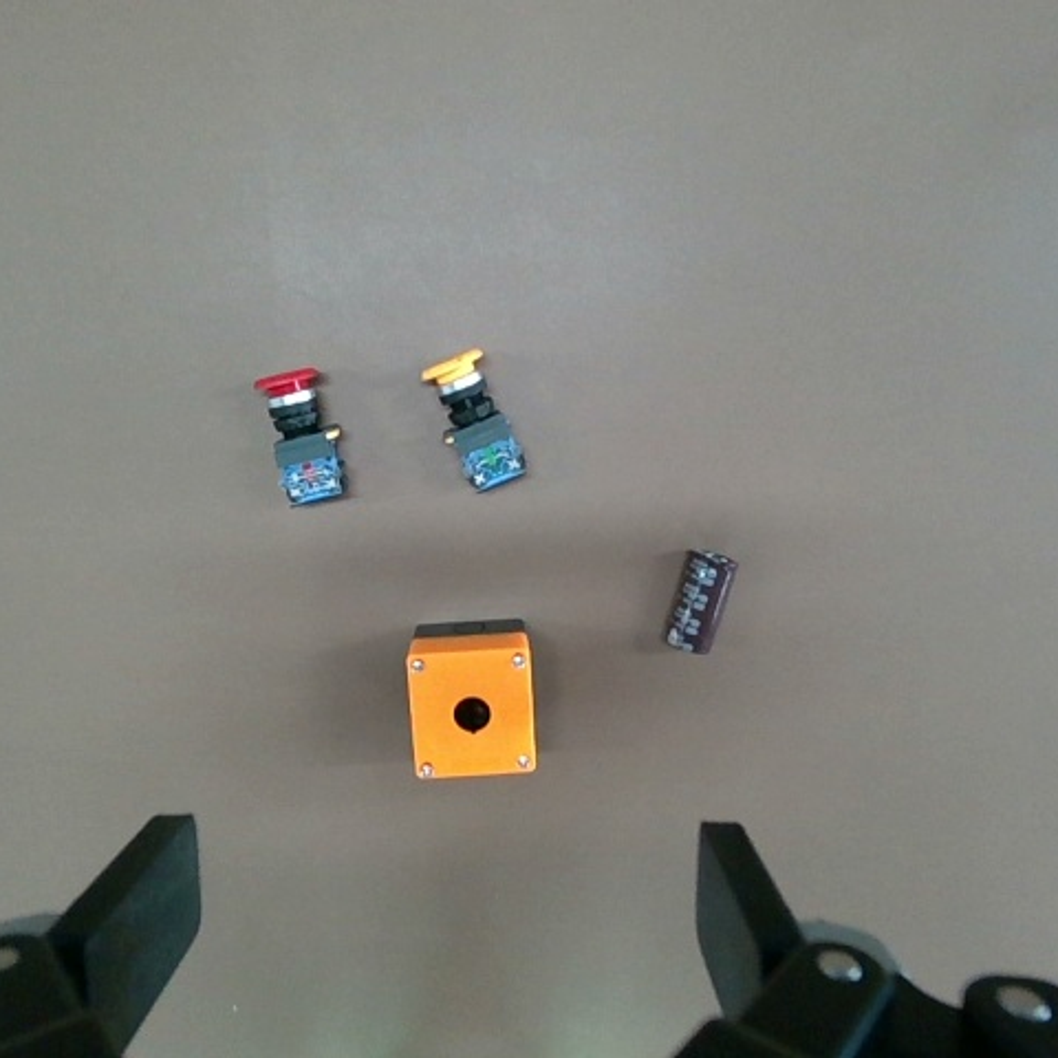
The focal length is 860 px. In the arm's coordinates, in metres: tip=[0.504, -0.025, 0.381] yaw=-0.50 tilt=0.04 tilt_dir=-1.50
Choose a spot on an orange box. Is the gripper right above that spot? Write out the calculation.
Orange box: at (470, 706)
Where the gripper would land: (475, 535)
Offset right in the image ≈ -0.005 m
Offset up in the image ≈ -0.100 m
Image right, in the arm's axes = (cos(yaw), sin(yaw)) = (cos(-0.50), sin(-0.50)) = (0.878, -0.479)
Image up, in the arm's axes = (-sin(yaw), cos(yaw)) = (0.479, 0.878)
Move = offset right · image right + offset up · image up = -0.005 · (0.878, -0.479) + (-0.100) · (0.479, 0.878) = (-0.052, -0.085) m
New position = tip + move = (0.504, -0.025) + (-0.052, -0.085) = (0.452, -0.110) m
Distance to move = √((-0.052)² + (-0.085)²) = 0.100 m
Lined up (within 0.02 m)? 0.100 ≥ 0.02, so no
